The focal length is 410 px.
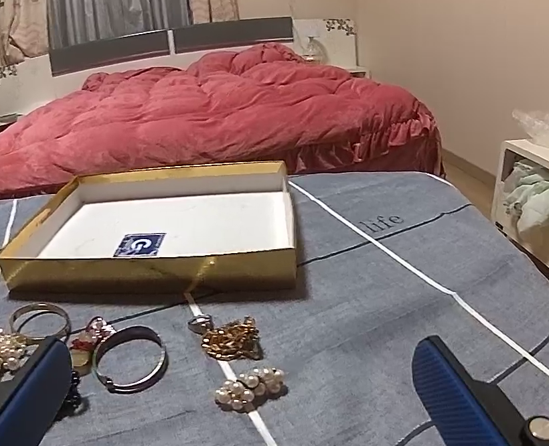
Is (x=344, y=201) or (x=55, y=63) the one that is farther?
(x=55, y=63)

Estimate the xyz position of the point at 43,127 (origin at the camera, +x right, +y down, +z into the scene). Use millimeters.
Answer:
(-889, -377, 1386)

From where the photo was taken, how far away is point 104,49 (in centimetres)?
273.9

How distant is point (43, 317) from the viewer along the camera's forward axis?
0.34m

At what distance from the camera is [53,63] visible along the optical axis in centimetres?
267.8

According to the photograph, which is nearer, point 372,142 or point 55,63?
point 372,142

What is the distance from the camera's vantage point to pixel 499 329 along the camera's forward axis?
0.30 metres

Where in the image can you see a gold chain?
(232, 339)

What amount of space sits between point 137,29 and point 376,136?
2.36m

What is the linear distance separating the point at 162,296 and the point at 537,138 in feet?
4.51

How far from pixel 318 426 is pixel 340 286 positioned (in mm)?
161

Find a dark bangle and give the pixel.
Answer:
[130, 359]

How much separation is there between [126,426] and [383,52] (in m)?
3.06

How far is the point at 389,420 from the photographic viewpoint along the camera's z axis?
23.5cm

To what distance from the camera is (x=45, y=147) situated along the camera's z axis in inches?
47.27

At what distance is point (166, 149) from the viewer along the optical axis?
1.19 m

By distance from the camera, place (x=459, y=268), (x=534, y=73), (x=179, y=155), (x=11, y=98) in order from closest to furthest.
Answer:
(x=459, y=268), (x=179, y=155), (x=534, y=73), (x=11, y=98)

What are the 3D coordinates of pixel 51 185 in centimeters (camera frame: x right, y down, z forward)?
(-66.8, -11.5, 111.1)

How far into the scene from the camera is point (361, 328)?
31.8 cm
